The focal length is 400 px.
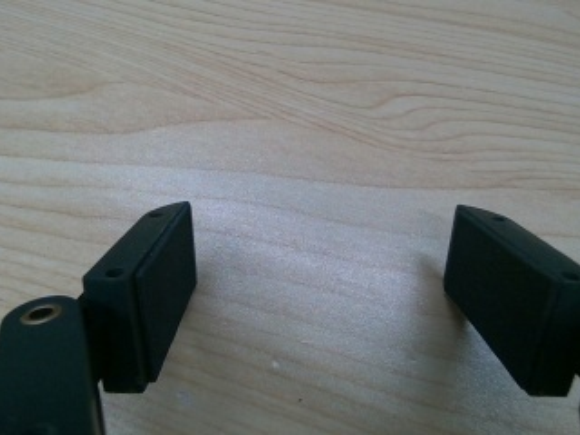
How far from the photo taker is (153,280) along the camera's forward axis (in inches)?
2.72

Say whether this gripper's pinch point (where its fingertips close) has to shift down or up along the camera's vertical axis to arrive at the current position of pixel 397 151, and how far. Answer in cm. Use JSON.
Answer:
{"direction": "up", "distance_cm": 2.8}

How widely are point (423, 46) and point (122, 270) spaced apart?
13.7 centimetres

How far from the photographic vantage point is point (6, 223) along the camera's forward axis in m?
0.112

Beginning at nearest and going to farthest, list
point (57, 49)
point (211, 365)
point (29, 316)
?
point (29, 316) < point (211, 365) < point (57, 49)

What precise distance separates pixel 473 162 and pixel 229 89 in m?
0.085

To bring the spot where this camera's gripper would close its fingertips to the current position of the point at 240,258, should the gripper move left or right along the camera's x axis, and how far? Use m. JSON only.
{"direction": "left", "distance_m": 0.022}

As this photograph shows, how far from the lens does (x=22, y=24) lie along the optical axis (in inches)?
5.99

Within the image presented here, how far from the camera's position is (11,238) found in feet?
0.361

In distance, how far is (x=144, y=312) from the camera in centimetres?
6.5

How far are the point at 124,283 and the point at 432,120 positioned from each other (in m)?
0.111

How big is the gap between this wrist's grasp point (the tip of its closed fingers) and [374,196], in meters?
0.022

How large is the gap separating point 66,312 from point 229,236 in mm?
53

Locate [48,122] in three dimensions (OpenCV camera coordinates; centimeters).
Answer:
(-8.0, -3.2, 13.0)

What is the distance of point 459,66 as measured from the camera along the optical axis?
14.5cm

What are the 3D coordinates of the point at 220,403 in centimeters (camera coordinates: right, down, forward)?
(-1.6, 4.3, 9.1)

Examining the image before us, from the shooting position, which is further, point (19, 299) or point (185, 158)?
point (185, 158)

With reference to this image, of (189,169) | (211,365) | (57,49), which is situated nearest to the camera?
(211,365)

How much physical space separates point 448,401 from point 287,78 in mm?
111

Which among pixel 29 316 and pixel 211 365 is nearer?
pixel 29 316

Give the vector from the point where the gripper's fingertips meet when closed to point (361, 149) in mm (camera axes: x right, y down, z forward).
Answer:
(14, -28, 13)

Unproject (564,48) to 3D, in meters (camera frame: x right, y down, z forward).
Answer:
(0.105, -0.065, 0.150)

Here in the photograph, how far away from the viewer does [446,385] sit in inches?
3.68

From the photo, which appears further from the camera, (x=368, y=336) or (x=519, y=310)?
(x=368, y=336)

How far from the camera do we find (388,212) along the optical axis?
0.115m

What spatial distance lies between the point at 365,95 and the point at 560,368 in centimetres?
10.0

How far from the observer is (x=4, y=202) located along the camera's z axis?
0.115 meters
